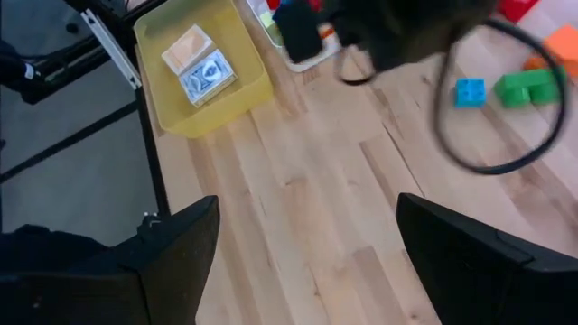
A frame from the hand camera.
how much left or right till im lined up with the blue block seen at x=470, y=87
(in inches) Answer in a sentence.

The lateral move that lines the hand up with the blue block seen at x=470, y=87 is 9.1 inches right.

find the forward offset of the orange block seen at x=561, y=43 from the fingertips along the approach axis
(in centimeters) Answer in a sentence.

Along where the gripper points, the separation between its tips and the orange block seen at x=561, y=43 is 29.0 centimeters.

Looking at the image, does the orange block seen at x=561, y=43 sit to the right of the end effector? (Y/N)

Y

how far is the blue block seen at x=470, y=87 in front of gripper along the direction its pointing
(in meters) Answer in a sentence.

Along where the gripper points, the separation between its tips and the blue block seen at x=470, y=87 is 0.298 meters.

